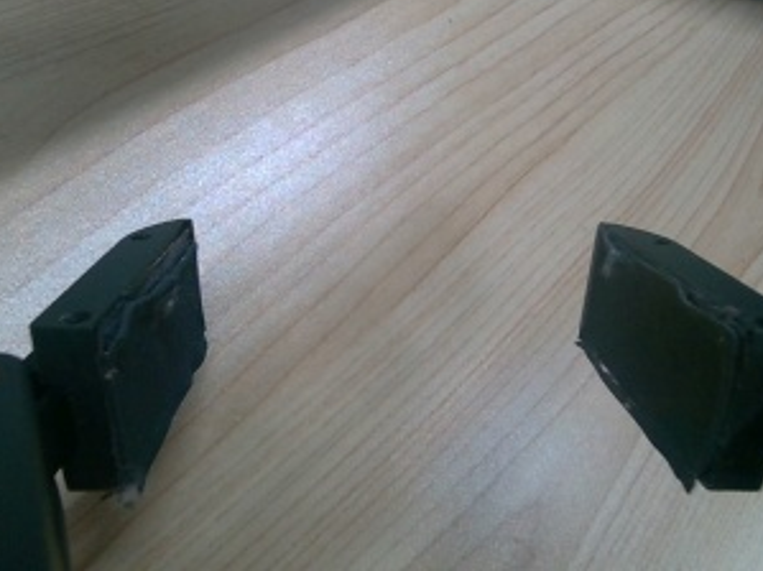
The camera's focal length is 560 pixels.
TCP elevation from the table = 2.1 cm
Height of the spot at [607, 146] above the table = 0.0 cm
